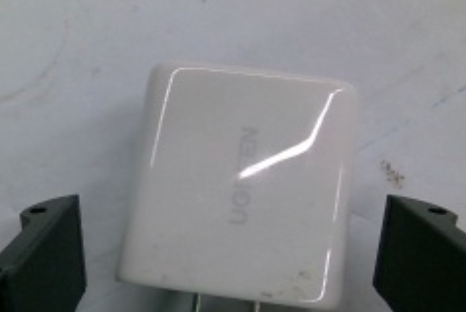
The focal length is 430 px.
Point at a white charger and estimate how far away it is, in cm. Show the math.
Position in the image: (236, 231)
Edges: (132, 207), (345, 232)
Size in the image = sqrt((345 - 132)^2 + (232 - 207)^2) = 214 px
True size: about 4.2 cm
Distance from the camera = focal length * true size / size in the image = 430 * 4.2 / 214 = 8.4 cm
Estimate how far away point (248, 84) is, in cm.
8.9
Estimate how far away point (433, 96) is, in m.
0.12
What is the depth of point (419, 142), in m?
0.12
